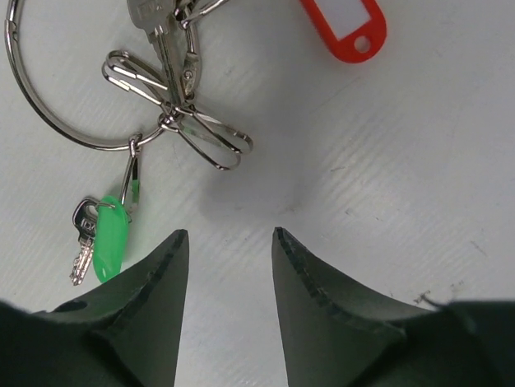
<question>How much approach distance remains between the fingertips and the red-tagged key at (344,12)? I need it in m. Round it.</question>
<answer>About 0.06 metres</answer>
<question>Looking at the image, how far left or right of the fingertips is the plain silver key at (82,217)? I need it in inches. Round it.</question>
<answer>Left: 3 inches</answer>
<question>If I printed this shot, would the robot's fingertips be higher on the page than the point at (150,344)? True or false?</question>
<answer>True</answer>
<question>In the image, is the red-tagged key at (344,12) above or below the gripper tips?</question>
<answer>Above</answer>
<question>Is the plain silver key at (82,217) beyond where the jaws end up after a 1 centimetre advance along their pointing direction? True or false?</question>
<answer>True</answer>
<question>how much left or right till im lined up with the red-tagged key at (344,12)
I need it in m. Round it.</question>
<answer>Right: 0.04 metres</answer>
